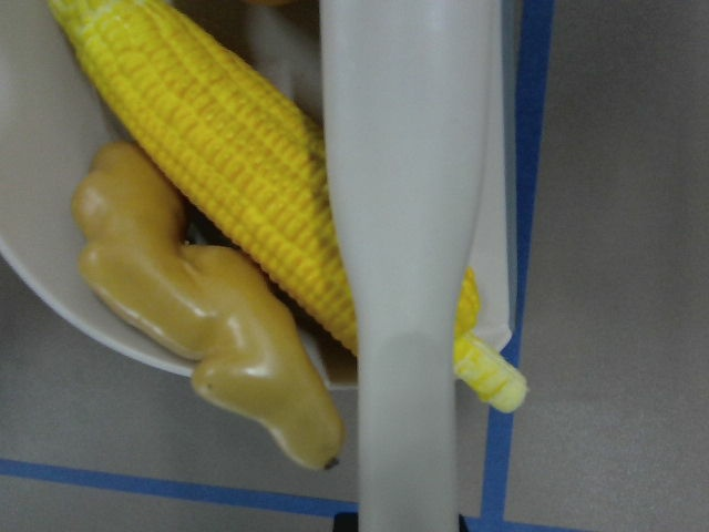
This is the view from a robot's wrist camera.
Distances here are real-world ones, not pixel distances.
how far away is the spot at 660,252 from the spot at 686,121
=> 4.5cm
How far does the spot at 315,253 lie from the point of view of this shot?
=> 15.1cm
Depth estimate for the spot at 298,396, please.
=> 15.3cm
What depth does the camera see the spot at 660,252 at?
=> 18.4cm
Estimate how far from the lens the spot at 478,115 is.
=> 11.1cm
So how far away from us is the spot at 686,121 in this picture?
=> 17.1cm
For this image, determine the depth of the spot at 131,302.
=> 15.6cm
